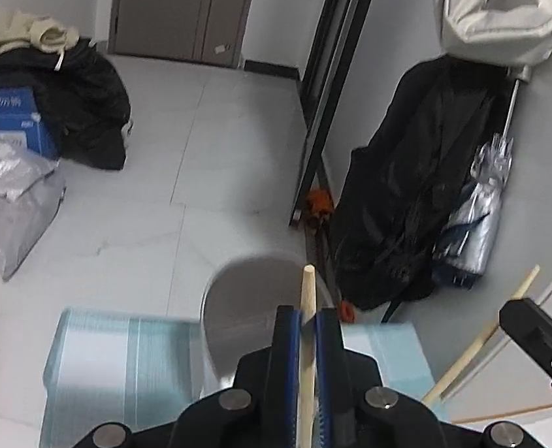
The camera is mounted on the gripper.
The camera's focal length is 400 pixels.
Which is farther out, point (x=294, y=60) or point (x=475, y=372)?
point (x=294, y=60)
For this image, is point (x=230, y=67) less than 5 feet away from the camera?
no
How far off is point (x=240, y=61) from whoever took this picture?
7.8 feet
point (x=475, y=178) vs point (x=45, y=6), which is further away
point (x=45, y=6)
